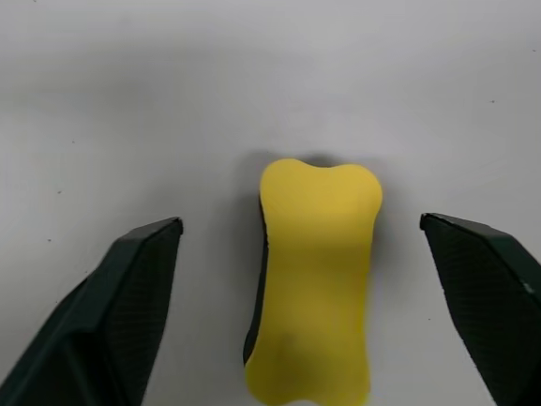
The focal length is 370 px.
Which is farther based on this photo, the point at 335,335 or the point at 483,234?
the point at 335,335

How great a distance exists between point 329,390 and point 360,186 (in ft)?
0.210

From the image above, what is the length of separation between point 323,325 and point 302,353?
10 millimetres

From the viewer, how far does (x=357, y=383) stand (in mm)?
112

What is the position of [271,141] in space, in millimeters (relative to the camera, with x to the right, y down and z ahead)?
(0, -25, 148)

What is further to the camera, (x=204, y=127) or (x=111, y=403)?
(x=204, y=127)

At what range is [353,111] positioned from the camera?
152mm

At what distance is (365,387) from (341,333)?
17 millimetres

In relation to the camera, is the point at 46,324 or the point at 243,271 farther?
the point at 243,271

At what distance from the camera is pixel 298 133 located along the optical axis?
14.9 centimetres

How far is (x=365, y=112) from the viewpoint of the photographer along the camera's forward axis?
0.152 m

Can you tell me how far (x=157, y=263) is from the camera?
8.3 cm

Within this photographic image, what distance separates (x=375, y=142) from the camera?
0.488 ft

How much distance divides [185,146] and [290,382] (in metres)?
0.092

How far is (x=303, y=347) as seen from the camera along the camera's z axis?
4.43 inches

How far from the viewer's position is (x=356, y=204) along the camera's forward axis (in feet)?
0.397

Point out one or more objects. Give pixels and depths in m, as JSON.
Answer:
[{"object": "yellow eraser", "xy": [312, 283], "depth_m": 0.117}]

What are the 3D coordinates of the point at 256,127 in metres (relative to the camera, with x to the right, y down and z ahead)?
(-0.006, -0.031, 0.149)
